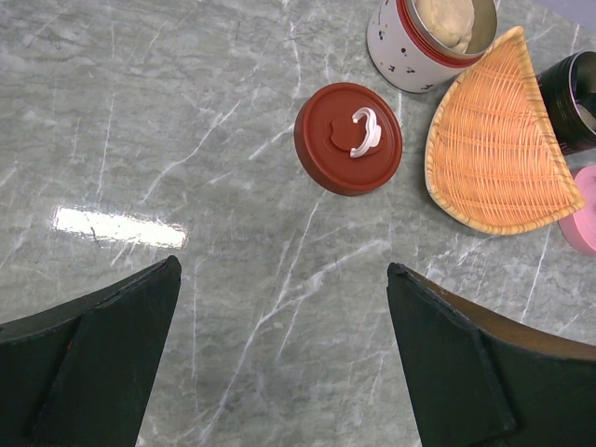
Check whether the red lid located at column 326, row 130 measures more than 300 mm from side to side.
No.
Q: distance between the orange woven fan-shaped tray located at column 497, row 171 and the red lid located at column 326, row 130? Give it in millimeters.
234
